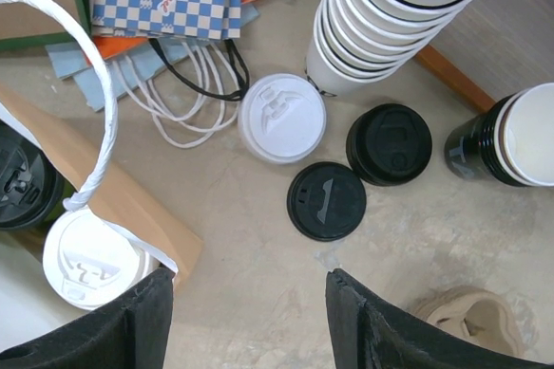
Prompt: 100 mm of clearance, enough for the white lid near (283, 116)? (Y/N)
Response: Y.

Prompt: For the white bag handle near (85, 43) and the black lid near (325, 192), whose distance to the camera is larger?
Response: As for the white bag handle near (85, 43) and the black lid near (325, 192), the farther away is the black lid.

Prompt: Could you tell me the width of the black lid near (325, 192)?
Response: To fit around the black lid near (325, 192), the fingers should spread 89 mm.

